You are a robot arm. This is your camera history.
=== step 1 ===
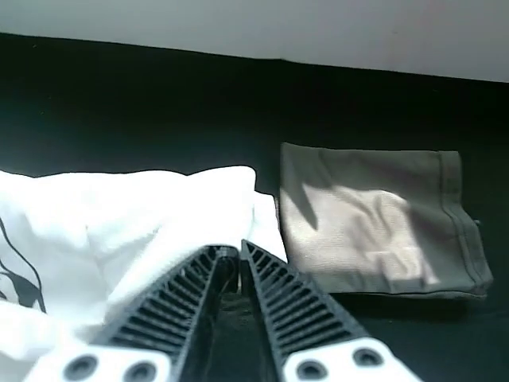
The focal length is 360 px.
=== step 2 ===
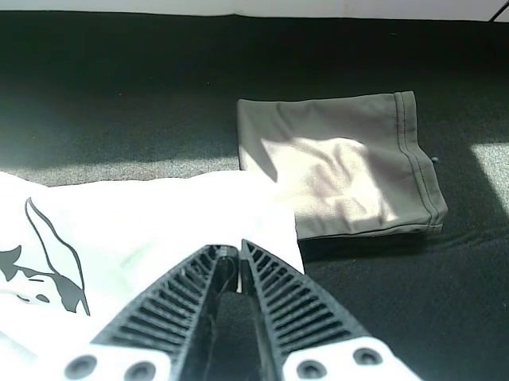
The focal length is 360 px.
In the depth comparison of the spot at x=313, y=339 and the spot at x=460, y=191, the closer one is the spot at x=313, y=339.
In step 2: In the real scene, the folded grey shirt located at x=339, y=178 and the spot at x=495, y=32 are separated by 33 cm, point to point.
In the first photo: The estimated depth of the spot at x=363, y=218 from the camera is 33 cm.
